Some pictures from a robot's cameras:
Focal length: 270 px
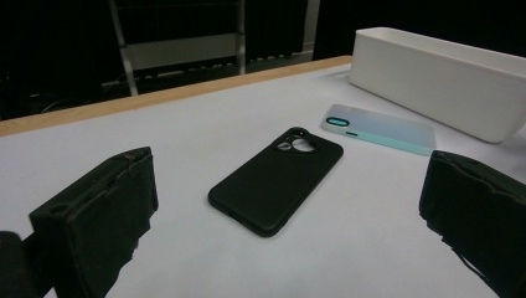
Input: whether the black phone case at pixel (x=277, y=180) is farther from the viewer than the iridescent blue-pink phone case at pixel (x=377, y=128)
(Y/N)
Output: N
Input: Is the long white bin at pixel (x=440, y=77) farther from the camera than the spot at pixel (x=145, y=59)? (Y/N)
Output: N
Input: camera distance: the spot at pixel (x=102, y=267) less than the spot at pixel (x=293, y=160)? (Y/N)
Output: Y
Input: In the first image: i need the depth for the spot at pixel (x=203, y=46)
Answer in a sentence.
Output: The camera is 174.8 centimeters from the spot at pixel (x=203, y=46).
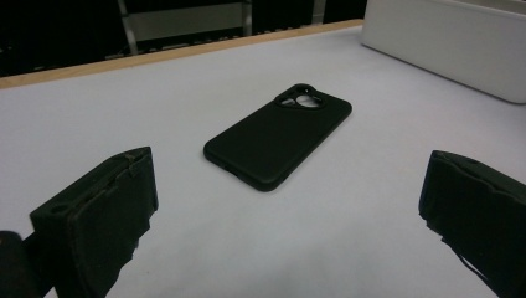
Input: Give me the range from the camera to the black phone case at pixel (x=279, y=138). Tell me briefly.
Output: Maybe 24.9 centimeters.
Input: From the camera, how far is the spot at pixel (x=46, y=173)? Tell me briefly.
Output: Looks like 21.8 centimeters.
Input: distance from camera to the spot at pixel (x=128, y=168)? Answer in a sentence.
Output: The depth is 7.5 centimeters.
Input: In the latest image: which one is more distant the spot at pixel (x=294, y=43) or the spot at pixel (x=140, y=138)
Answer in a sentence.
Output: The spot at pixel (x=294, y=43) is deeper.
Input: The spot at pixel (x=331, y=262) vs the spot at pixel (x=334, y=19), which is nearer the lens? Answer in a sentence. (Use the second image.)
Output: It's the spot at pixel (x=331, y=262).
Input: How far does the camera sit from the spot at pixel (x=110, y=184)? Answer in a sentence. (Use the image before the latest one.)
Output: It's 6.9 centimeters away.
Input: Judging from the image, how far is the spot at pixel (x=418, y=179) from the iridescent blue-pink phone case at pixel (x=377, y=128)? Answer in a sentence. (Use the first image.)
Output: It comes to 10.4 centimeters.
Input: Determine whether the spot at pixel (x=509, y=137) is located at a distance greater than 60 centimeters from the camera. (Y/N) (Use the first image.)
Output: N
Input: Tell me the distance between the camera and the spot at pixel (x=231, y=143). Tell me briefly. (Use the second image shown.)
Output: Roughly 24.1 centimeters from the viewpoint.
